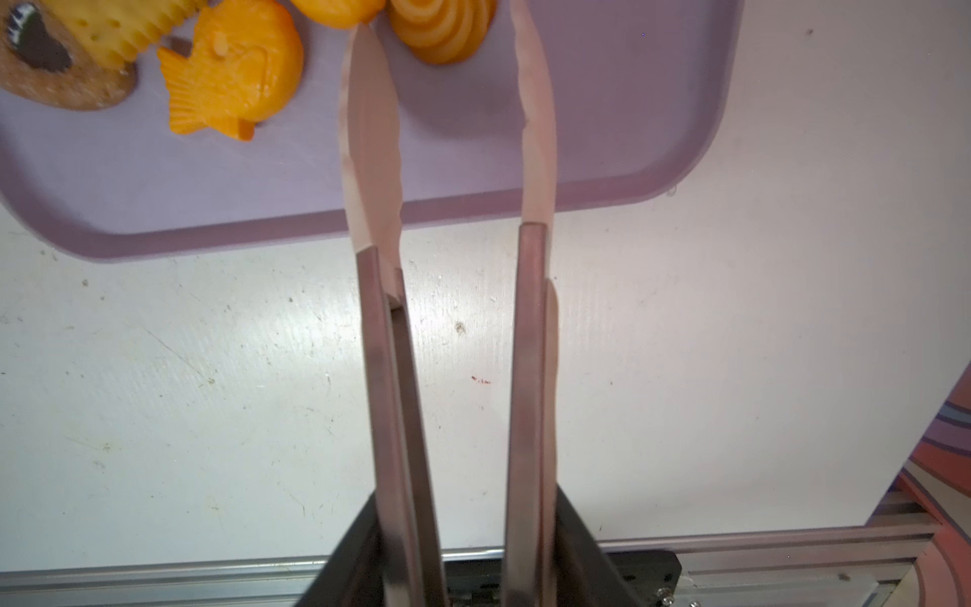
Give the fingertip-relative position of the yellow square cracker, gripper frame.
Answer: Left by 134 mm / up by 117 mm / forward by 93 mm
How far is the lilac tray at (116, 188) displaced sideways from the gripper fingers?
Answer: Left by 168 mm
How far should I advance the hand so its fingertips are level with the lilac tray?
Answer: Approx. 100 mm
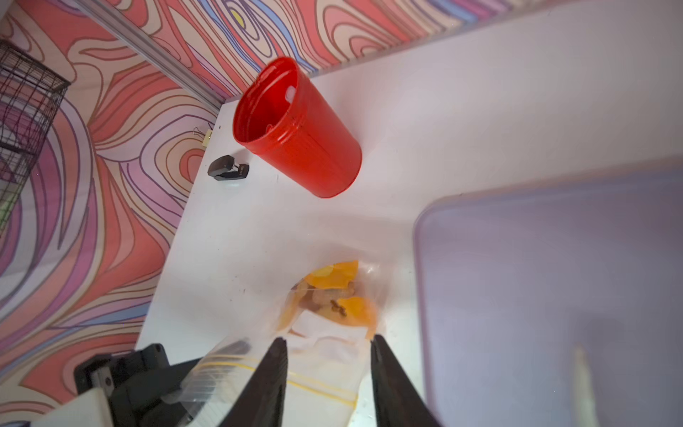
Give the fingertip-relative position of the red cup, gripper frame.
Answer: Left by 48 mm / up by 51 mm / forward by 200 mm
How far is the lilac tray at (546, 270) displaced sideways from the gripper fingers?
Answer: Right by 198 mm
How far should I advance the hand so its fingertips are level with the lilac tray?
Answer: Approx. 115 mm
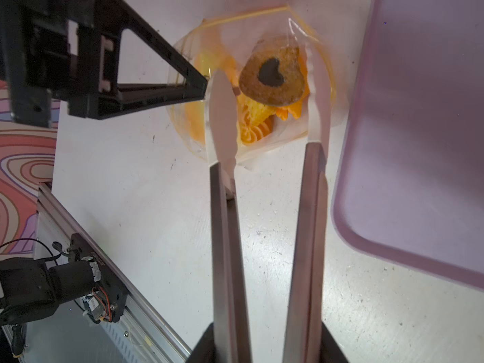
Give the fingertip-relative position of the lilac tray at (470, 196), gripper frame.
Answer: Right by 151 mm / up by 15 mm / forward by 96 mm
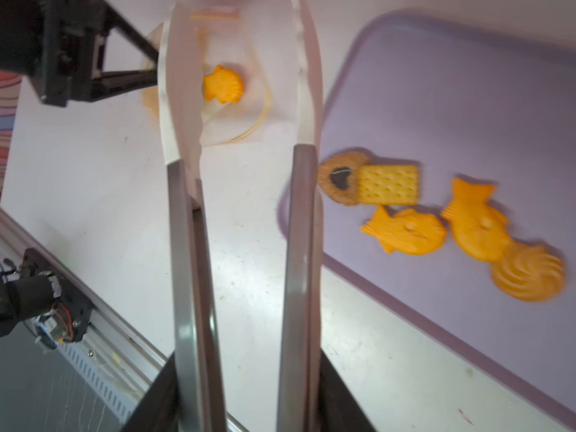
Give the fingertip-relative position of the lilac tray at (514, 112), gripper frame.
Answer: Right by 209 mm / up by 49 mm / forward by 167 mm
